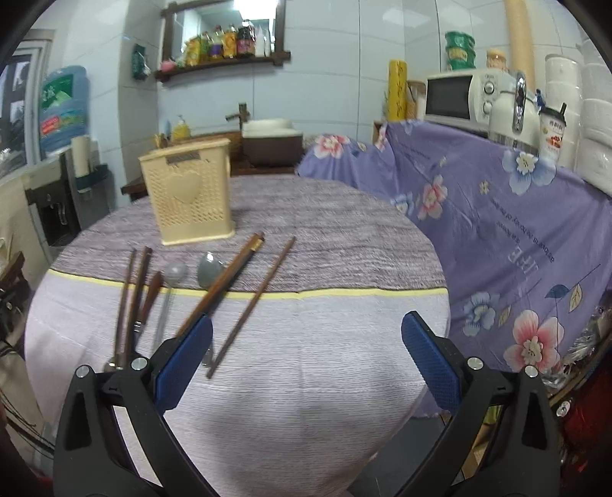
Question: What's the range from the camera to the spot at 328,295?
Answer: roughly 26.1 centimetres

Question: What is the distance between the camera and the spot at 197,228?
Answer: roughly 36.0 centimetres

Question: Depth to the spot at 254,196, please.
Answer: roughly 55.3 centimetres

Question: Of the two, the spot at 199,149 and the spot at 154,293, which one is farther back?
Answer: the spot at 199,149

